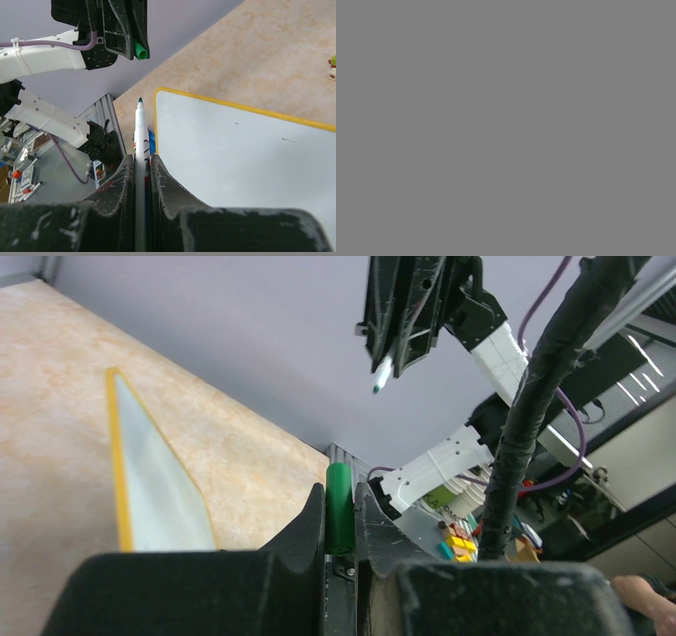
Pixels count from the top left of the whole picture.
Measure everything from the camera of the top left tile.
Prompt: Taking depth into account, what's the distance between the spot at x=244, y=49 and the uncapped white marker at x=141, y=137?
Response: ~620 millimetres

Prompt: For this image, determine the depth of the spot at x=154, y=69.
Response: ~914 millimetres

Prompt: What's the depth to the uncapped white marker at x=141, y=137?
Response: ~147 millimetres

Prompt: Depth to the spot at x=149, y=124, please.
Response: ~717 millimetres

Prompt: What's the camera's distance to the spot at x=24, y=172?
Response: ~918 millimetres

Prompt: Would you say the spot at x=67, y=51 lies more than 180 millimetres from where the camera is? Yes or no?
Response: yes

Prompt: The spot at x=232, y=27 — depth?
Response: ~743 millimetres

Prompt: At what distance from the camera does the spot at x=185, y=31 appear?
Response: ~843 millimetres

